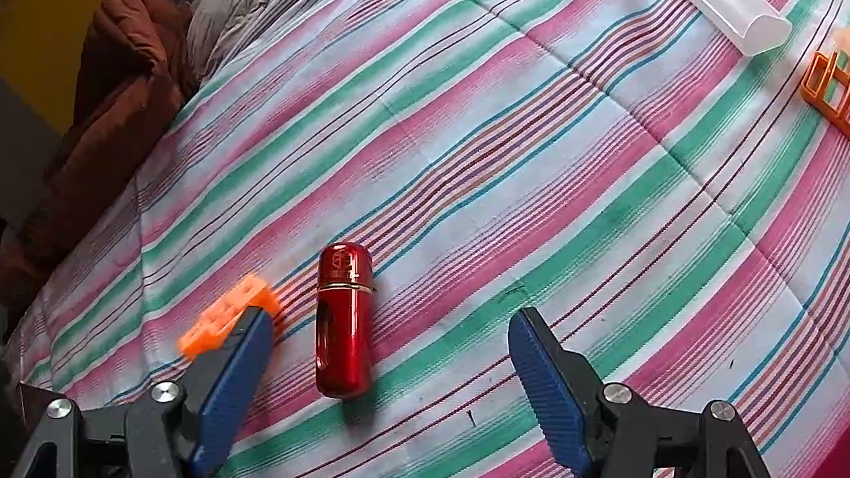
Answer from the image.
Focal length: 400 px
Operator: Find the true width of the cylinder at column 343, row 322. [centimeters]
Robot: About 2.5 centimeters across.
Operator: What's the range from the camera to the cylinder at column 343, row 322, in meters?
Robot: About 0.164 meters.
